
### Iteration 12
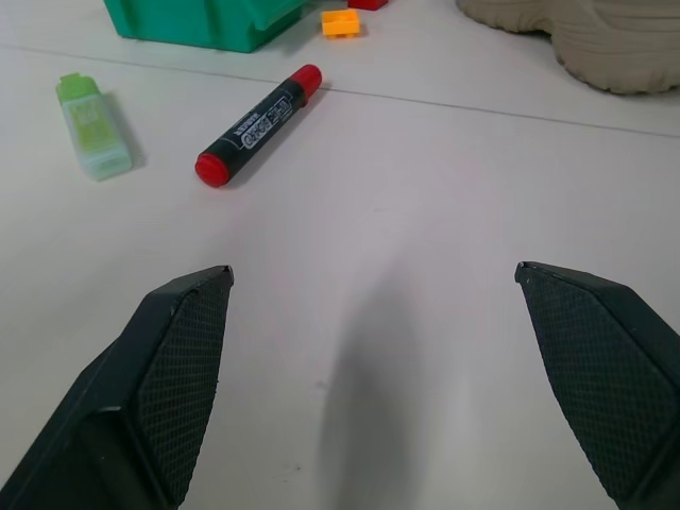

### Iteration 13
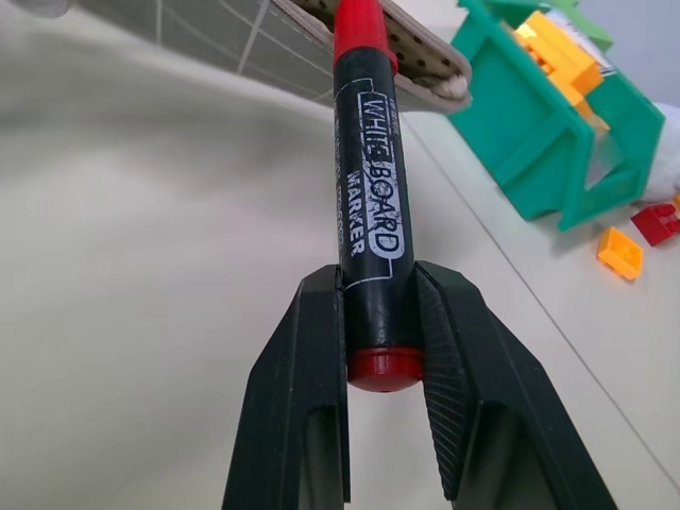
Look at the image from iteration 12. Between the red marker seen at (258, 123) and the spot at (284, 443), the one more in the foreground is the spot at (284, 443).
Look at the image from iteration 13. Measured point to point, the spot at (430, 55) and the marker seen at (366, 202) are 8.7 cm apart.

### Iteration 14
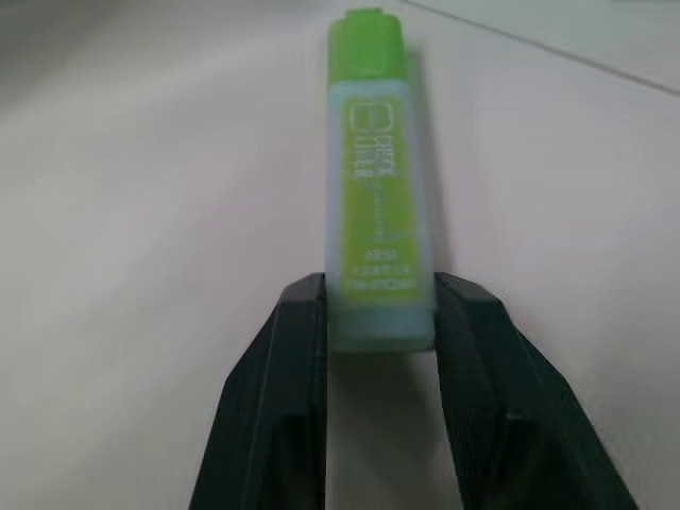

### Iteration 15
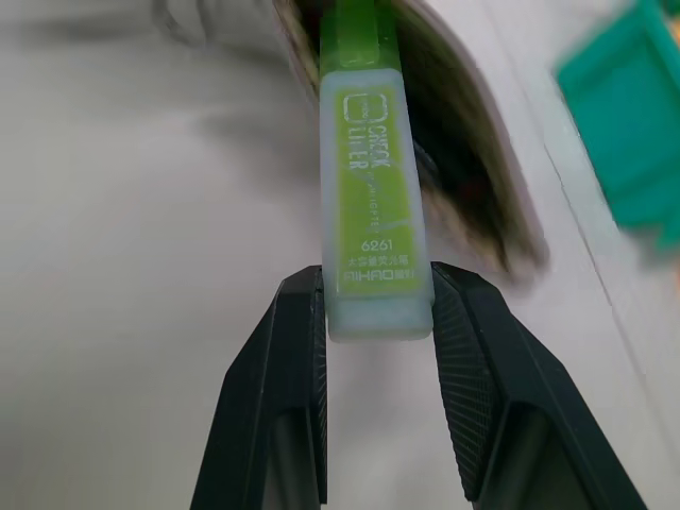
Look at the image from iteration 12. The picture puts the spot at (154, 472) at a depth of 6.0 cm.
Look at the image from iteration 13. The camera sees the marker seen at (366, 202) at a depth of 9.5 cm.
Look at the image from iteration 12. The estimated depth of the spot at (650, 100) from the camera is 26.3 cm.
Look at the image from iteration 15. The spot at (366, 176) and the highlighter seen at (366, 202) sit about 0.7 cm from each other.
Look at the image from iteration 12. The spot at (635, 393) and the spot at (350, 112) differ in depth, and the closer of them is the spot at (635, 393).
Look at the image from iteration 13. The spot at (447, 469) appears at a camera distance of 6.8 cm.
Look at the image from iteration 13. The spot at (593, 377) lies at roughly 25.0 cm from the camera.
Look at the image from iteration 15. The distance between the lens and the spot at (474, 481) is 6.7 cm.
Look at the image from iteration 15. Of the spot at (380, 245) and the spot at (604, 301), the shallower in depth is the spot at (380, 245).
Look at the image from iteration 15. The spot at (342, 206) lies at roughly 9.6 cm from the camera.
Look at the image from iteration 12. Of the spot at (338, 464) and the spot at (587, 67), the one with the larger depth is the spot at (587, 67).
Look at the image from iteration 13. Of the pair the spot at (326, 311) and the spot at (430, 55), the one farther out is the spot at (430, 55).
